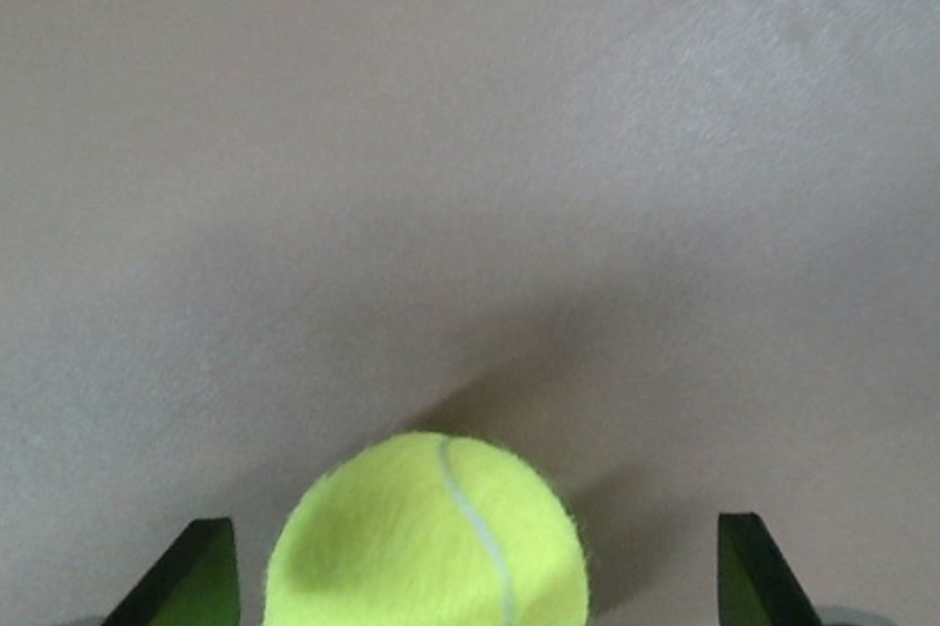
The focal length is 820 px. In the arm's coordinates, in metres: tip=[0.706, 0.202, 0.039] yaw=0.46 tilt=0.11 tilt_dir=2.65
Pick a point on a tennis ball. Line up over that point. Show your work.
Tennis ball: pixel (428, 584)
Going straight down, the gripper lands at: (478, 530)
Error right in the image ≈ -0.008 m
Error up in the image ≈ -0.006 m
Image right, in the arm's axes = (cos(yaw), sin(yaw)) = (cos(0.46), sin(0.46)) = (0.896, 0.444)
Image up, in the arm's axes = (-sin(yaw), cos(yaw)) = (-0.444, 0.896)
Move = error right × image right + error up × image up = -0.008 × (0.896, 0.444) + (-0.006) × (-0.444, 0.896) = (-0.005, -0.009) m
Goal = tip + move = (0.706, 0.202) + (-0.005, -0.009) = (0.701, 0.193) m
Distance to move = √((-0.005)² + (-0.009)²) = 0.010 m
Lined up before moving (within 0.02 m)? 0.010 < 0.02, so yes
